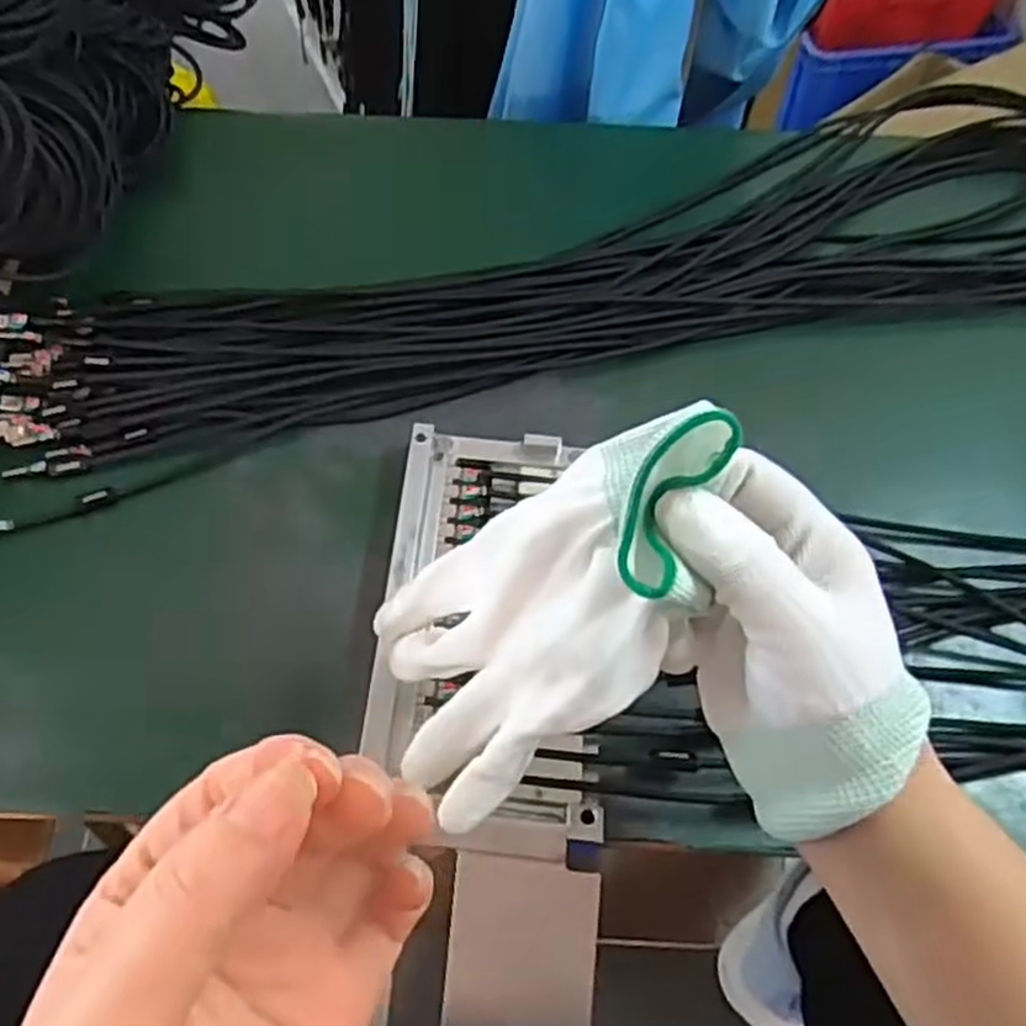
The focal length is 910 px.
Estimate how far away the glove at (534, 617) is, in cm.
30.9
